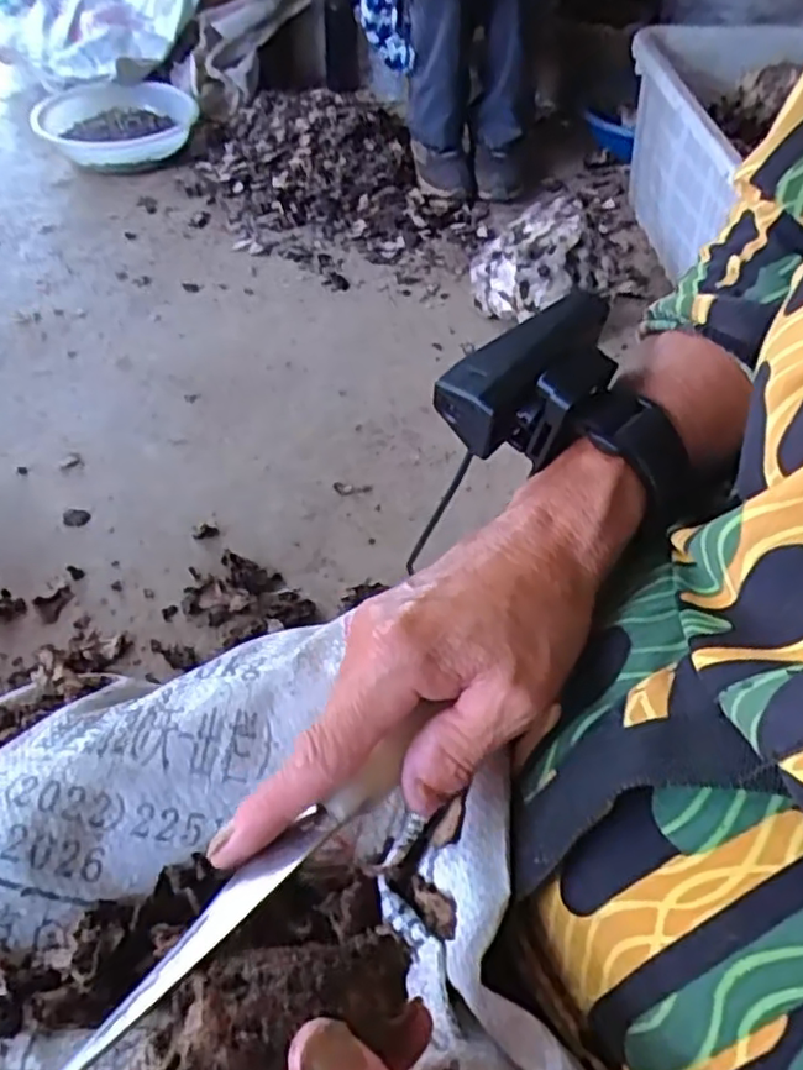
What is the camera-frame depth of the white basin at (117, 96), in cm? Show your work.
Edges: (29, 120), (199, 116)
Actual size parallel to the image plane ≈ 36.1 cm
Size in pixels = √((199 − 29)² + (120 − 116)²) = 170 px
Focal length ≈ 790 px
Depth = focal length × actual size / size in pixels = 790 × 36.1 / 170 = 167.8 cm
